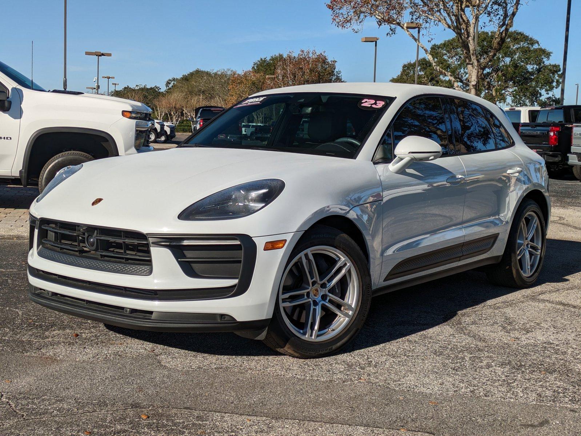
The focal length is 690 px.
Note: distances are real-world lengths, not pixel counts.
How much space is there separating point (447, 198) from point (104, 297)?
8.06 feet

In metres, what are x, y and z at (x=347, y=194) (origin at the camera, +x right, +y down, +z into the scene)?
(0.33, -0.13, 3.99)

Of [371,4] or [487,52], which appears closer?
[371,4]

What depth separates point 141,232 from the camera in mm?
3469

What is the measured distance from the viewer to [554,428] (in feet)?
10.2

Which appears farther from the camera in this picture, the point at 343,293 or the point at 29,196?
the point at 29,196

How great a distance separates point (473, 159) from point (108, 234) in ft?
9.41

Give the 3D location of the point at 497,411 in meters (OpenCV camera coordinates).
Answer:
(0.99, 0.93, 3.29)

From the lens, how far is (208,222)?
348 centimetres

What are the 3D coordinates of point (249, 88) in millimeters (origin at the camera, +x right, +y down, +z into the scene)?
(-3856, -12364, 65312)

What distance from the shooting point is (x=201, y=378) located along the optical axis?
3.60 meters

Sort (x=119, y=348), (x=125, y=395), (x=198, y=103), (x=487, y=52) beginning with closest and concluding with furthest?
(x=125, y=395)
(x=119, y=348)
(x=487, y=52)
(x=198, y=103)

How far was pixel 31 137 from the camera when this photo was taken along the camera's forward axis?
898 centimetres

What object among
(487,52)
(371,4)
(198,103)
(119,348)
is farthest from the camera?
(198,103)

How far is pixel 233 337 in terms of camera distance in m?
4.31

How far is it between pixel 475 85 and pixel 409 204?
2090 centimetres

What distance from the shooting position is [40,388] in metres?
3.40

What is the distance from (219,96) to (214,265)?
7671 cm

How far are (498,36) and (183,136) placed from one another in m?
36.3

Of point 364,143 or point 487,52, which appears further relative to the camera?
point 487,52

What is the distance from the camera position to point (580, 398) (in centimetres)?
346

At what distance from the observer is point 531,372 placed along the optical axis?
151 inches

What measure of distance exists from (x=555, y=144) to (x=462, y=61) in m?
44.1
